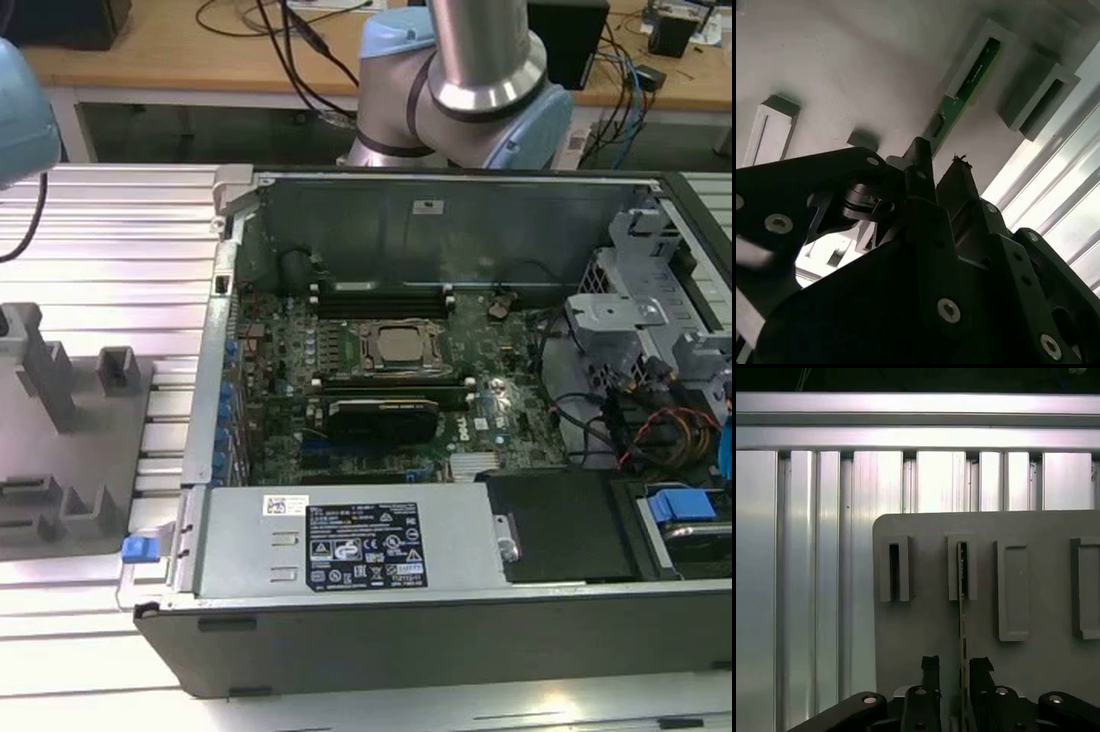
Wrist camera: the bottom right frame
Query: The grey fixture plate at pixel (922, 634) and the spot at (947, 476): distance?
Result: 0.099 m
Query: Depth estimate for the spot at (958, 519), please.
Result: 0.179 m
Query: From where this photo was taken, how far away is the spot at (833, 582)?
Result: 0.194 m
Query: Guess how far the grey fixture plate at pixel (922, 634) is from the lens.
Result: 0.180 m
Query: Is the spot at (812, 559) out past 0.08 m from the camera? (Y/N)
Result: Y
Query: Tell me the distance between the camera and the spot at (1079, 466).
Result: 0.183 m
